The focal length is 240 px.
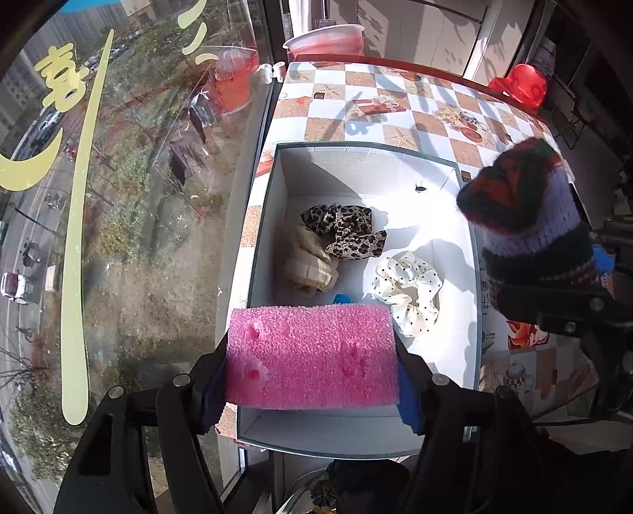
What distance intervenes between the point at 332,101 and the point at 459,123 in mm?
261

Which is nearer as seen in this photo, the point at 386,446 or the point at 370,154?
the point at 386,446

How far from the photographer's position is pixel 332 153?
0.24 m

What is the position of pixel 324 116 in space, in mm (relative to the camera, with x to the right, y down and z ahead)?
(25, -269, 365)

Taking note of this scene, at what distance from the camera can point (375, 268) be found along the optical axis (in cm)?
28.8

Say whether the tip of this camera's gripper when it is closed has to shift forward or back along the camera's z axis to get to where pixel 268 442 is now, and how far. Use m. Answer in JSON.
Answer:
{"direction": "forward", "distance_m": 0.028}

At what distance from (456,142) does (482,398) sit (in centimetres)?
45.2

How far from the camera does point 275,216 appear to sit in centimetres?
25.2

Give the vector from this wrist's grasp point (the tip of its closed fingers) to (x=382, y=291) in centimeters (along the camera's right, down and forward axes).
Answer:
(7.9, -1.2, 12.7)

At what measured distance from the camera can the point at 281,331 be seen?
0.314 feet

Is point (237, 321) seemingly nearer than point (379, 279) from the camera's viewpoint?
Yes

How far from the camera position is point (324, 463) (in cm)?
65.4

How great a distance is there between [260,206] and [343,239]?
143 millimetres

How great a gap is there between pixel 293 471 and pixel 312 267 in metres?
0.84

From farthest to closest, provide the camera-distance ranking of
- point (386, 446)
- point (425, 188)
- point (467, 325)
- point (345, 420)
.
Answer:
point (425, 188), point (345, 420), point (467, 325), point (386, 446)

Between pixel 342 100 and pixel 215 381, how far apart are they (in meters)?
0.48

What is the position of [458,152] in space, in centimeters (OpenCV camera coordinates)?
(26.5, -21.1, 33.9)

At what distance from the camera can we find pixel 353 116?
365 mm

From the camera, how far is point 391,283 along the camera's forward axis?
0.26 meters

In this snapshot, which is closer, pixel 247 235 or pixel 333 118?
pixel 247 235

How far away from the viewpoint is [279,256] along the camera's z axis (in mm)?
271

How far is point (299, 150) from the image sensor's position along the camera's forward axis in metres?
0.24

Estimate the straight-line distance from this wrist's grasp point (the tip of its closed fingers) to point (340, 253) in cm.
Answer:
12.6

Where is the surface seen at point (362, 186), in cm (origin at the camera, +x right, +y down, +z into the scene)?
(6.6, -10.7, 29.3)

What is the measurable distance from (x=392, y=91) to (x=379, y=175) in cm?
29.7

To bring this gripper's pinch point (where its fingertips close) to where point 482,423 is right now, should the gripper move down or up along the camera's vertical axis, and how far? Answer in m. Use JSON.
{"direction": "down", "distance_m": 0.017}

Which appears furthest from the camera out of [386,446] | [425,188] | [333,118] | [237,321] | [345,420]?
[333,118]
